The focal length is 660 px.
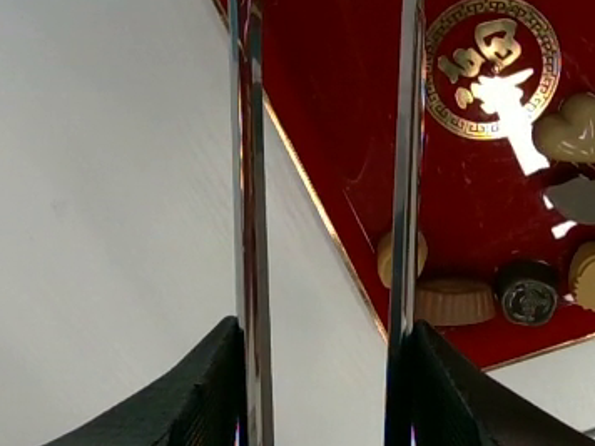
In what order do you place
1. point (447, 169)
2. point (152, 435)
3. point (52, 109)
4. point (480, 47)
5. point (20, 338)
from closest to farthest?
point (152, 435) → point (480, 47) → point (447, 169) → point (52, 109) → point (20, 338)

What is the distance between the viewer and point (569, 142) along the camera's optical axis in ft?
0.82

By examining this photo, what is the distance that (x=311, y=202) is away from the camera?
292mm

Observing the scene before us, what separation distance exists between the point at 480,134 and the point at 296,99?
0.250 ft

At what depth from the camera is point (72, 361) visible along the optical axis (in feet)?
1.16

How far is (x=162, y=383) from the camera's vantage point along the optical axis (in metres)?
0.10

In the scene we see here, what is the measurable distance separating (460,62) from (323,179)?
0.236 feet

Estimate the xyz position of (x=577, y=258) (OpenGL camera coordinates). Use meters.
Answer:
(0.117, -0.015, -0.266)

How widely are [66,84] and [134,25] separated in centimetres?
4.2

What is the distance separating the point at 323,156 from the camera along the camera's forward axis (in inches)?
10.99

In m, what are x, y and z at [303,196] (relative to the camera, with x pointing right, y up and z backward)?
(0.003, 0.012, -0.292)

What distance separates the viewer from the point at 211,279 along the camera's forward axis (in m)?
0.32

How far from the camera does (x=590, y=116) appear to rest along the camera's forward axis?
245 mm

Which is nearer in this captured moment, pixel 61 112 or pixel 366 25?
pixel 366 25

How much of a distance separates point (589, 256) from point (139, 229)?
20.0cm

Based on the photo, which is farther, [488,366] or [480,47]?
[488,366]

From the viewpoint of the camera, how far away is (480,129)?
0.26m

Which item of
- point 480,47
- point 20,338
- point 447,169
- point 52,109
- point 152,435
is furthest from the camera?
point 20,338

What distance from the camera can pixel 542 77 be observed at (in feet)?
0.83

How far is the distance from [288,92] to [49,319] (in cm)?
17.8

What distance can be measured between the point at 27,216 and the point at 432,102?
19.7 cm

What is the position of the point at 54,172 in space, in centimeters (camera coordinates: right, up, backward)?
(-11.1, 2.3, -31.0)

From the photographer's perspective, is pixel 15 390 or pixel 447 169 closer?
pixel 447 169
